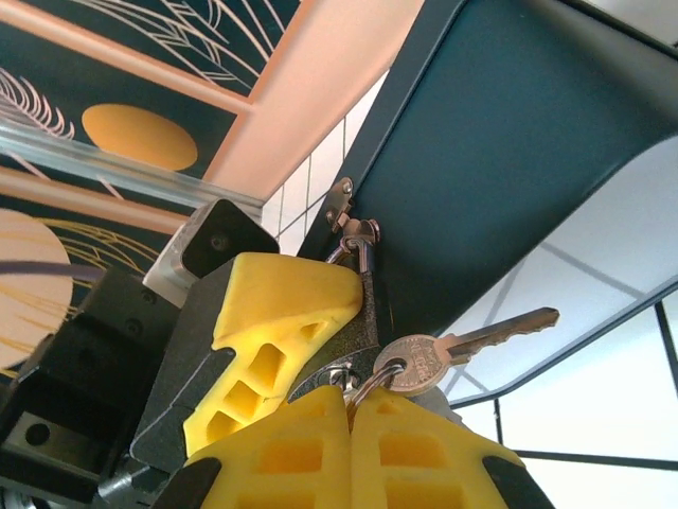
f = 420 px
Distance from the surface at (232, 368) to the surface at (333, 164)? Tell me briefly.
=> Going straight from the surface at (333, 164) to the surface at (232, 368) covers 483 mm.
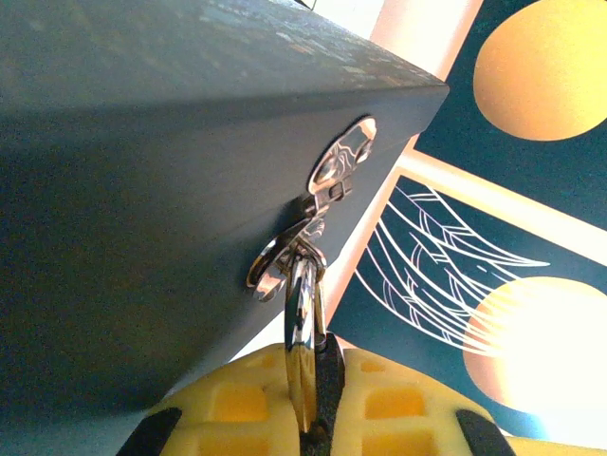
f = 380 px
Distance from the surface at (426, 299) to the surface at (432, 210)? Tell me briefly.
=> Going straight from the surface at (432, 210) to the surface at (426, 299) covers 147 mm.
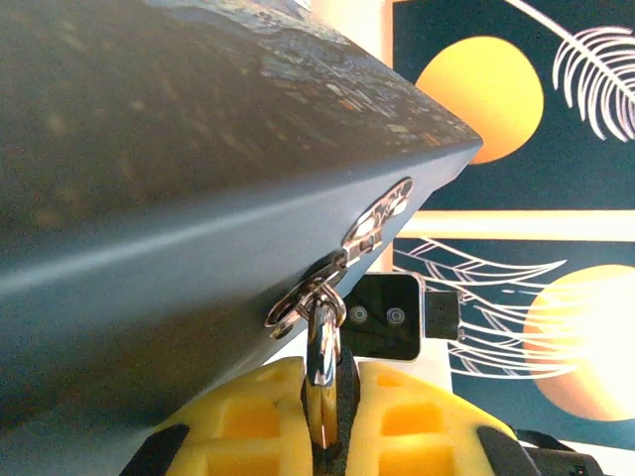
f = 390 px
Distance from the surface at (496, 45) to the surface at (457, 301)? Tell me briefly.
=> Going straight from the surface at (457, 301) to the surface at (496, 45) covers 499 mm.
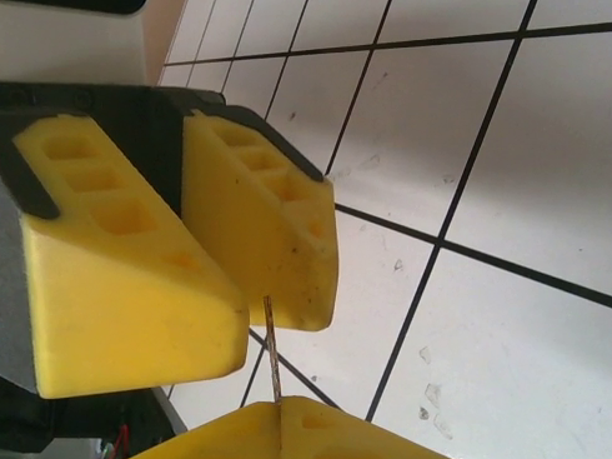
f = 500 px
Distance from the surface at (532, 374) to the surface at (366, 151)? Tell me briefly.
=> Going straight from the surface at (366, 151) to the surface at (532, 374) covers 151 mm.
